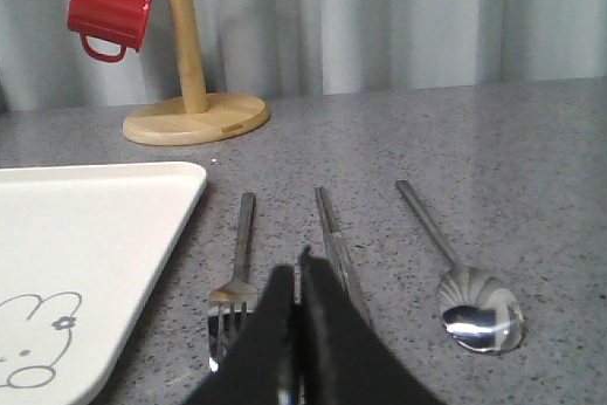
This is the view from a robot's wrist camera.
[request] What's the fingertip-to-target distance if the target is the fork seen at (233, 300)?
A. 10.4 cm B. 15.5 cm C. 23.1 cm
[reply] B.
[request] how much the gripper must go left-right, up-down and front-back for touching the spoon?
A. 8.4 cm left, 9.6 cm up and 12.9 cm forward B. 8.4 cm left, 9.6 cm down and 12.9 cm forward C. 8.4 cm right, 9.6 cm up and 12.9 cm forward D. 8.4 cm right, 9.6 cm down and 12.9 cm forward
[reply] D.
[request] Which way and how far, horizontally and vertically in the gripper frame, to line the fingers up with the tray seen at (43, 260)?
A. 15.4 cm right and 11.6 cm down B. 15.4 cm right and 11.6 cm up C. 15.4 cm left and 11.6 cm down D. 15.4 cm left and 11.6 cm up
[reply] C.
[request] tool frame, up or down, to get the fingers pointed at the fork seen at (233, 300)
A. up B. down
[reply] B.
